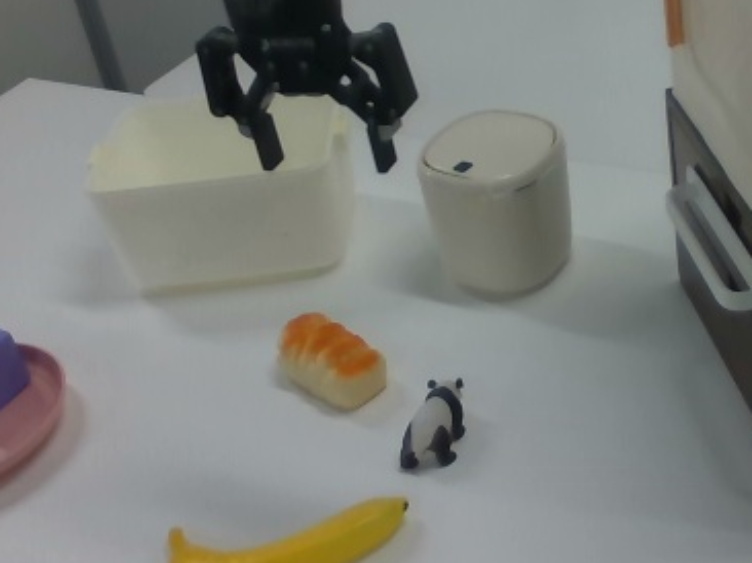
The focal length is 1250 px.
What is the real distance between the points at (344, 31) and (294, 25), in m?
0.042
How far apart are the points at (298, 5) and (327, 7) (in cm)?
2.2
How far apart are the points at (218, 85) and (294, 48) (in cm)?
7.2
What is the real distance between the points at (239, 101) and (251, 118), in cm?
2.1
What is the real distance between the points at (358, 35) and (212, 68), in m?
0.114
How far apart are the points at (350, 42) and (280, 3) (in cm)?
5.5
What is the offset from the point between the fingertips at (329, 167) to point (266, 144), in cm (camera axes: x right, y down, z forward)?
-4.5, -1.6, 0.1
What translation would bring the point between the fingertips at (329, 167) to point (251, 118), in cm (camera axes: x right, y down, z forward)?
-5.2, -3.4, -1.7
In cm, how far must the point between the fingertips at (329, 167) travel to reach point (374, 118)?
7.1
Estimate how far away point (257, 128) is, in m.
0.876
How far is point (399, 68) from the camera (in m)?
0.826
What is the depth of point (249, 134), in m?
0.884
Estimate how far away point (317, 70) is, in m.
0.821
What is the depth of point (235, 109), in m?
0.877
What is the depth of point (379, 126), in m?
0.844
